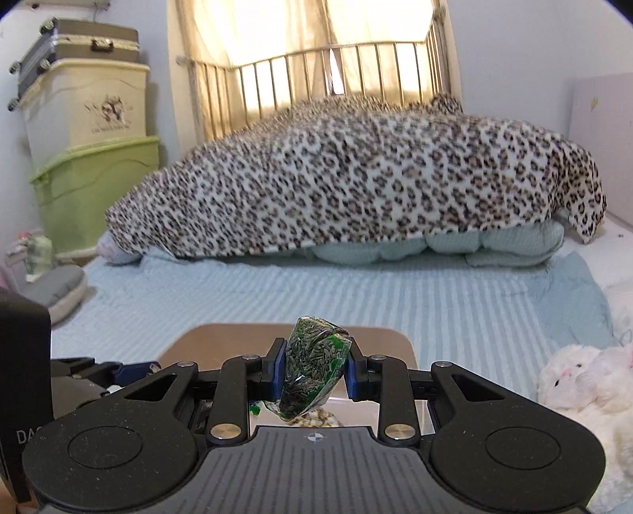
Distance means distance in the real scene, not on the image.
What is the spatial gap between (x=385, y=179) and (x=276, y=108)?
1566 mm

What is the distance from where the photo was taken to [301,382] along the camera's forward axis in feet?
0.382

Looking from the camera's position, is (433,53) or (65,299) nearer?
(65,299)

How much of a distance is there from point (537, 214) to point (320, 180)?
20.11 inches

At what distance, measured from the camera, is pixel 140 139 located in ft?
3.826

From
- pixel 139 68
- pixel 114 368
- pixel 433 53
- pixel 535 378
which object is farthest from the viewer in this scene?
pixel 433 53

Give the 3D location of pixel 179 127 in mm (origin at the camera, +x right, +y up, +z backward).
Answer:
(-756, 829, -1353)

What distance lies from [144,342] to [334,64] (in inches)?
74.90

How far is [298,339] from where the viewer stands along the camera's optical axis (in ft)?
0.408

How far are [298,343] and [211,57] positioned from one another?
6.863 ft

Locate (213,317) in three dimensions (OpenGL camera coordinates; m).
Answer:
(-0.215, -0.084, -0.592)

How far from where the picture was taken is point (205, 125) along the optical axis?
1549 millimetres

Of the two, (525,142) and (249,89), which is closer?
(525,142)

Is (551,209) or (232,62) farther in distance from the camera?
(232,62)

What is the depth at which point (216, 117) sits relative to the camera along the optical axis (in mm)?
1640

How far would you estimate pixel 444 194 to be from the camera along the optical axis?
0.582 meters

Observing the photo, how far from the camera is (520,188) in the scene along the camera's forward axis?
51.1cm

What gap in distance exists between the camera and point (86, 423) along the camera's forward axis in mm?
48

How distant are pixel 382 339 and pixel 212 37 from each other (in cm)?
213.8

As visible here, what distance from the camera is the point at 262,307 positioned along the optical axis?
616mm

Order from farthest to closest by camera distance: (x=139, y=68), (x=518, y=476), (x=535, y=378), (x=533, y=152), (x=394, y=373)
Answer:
(x=139, y=68) > (x=533, y=152) > (x=535, y=378) > (x=394, y=373) > (x=518, y=476)

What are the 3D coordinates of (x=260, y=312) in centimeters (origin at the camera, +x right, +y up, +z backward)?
(-11.4, -7.2, -60.0)

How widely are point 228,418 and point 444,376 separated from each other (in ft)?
0.206
